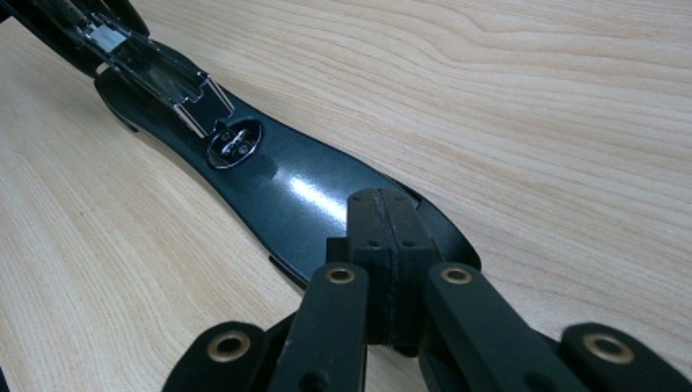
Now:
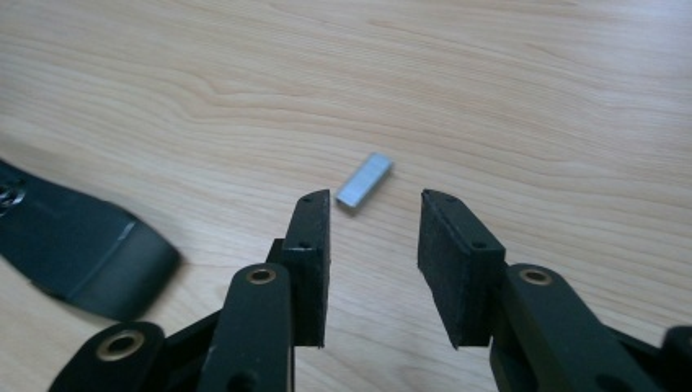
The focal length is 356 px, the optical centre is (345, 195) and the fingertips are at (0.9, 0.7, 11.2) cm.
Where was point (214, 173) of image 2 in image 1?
[501, 140]
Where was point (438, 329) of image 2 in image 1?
out of view
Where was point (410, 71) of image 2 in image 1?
out of view
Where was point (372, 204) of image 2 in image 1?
out of view
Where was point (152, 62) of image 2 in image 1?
out of view
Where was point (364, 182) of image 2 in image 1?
out of view
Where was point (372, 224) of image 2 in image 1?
out of view
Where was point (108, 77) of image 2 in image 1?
[330, 10]
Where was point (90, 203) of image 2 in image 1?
[339, 159]
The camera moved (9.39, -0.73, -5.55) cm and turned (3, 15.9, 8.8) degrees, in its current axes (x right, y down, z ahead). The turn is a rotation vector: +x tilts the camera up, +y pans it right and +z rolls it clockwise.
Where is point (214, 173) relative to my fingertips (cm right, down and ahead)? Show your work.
In image 1: (501, 140)
Lens distortion: small
Corrected for the turn = (501, 140) rotated by (-3, -15.9, -8.8) degrees = (385, 148)
Disparity in x = 385 - 214 = 171 px
Pixels from centre = 385 - 345 = 40 px
Depth = (focal length × move right - pixels from centre × move ahead) / disparity = (356 × 9.39 - 40 × (-5.55)) / 171 = (3342.84 - (-222)) / 171 = 3564.84 / 171 = 20.8 cm
Right of the camera = (x - centre x) × depth / focal length = (214 - 345) × 20.8 / 356 = -7.7 cm
Down from the camera = (y - centre y) × depth / focal length = (173 - 195) × 20.8 / 356 = -1.3 cm
From the fingertips = (right, down, depth) - fingertips = (-7.7, -1.3, 20.8) - (0.9, 0.7, 11.2) = (-8.6, -2.0, 9.6) cm
Between the fingers? no
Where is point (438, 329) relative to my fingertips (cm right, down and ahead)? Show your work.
In image 1: out of view, so can't triangulate
Depth ≈ 14.8 cm
Right of the camera = (x - centre x) × depth / focal length = (438 - 345) × 14.8 / 356 = 3.9 cm
Down from the camera = (y - centre y) × depth / focal length = (329 - 195) × 14.8 / 356 = 5.6 cm
From the fingertips = (right, down, depth) - fingertips = (3.9, 5.6, 14.8) - (0.9, 0.7, 11.2) = (3.0, 4.9, 3.6) cm
Between the fingers? no
